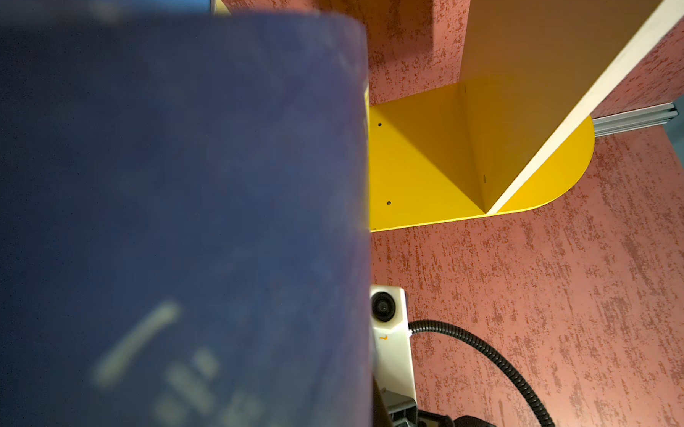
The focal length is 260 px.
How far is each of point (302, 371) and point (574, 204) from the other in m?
0.858

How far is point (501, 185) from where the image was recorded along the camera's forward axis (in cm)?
27.3

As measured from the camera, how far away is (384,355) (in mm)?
195

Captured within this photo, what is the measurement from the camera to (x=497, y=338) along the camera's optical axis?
2.085 ft

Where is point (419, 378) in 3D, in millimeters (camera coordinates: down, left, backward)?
(397, -198, -660)

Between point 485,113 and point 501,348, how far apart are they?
0.577 m

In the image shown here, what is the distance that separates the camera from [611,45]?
111 millimetres

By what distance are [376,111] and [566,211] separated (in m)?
0.586

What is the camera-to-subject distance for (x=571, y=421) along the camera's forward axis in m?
0.557

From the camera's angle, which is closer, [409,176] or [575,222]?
[409,176]

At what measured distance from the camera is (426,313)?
0.696 metres

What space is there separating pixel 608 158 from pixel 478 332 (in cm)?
53.8

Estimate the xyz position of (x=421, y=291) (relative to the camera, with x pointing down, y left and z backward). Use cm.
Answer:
(20.3, -21.9, -71.5)

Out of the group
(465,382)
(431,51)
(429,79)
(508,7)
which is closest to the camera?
(508,7)

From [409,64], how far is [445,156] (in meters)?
0.191

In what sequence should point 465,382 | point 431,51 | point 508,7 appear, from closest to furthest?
point 508,7 < point 431,51 < point 465,382

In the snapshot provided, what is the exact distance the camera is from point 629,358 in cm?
55.8

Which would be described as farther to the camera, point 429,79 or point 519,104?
point 429,79

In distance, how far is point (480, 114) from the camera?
1.038 feet

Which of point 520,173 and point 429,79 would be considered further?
point 429,79

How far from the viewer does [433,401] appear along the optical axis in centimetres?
63.8

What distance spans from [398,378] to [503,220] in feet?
2.153

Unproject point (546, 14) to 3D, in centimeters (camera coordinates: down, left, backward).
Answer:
(-11.1, -12.2, -15.5)
